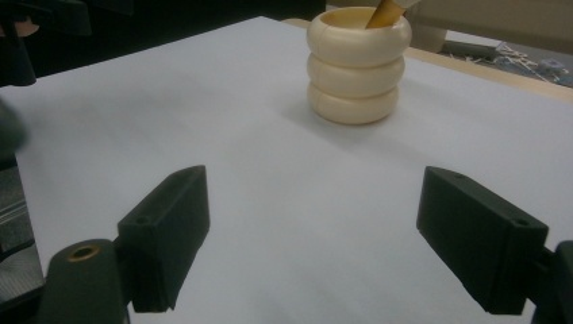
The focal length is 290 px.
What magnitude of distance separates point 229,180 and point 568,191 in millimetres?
284

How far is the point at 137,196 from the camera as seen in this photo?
26.0 centimetres

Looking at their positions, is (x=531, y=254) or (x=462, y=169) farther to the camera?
(x=462, y=169)

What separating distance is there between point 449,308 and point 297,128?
212 millimetres

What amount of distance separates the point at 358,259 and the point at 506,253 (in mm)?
144

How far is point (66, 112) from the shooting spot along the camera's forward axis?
1.239 ft

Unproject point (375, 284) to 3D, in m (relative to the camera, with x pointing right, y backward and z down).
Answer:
(0.058, -0.189, 0.079)

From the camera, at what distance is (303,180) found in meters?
0.265

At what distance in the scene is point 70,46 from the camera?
0.531 m

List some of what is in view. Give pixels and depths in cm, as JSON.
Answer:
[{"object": "cream ringed holder", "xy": [358, 62], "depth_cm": 27.3}]

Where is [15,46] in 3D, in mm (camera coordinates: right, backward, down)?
(-256, -277, -109)

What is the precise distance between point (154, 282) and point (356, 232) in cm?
17.5

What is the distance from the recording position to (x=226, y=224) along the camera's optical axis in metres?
0.231

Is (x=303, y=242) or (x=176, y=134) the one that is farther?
(x=176, y=134)

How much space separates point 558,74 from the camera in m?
1.775

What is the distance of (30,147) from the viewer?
0.323 m

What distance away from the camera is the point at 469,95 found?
362 mm
